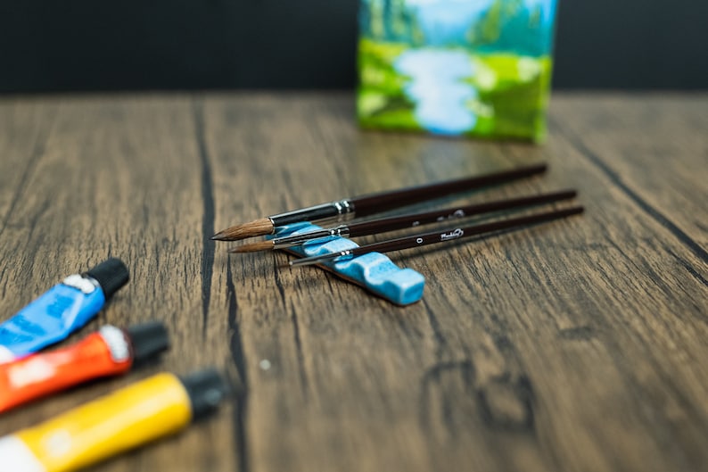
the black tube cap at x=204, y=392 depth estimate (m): 0.38
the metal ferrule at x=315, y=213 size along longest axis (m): 0.04
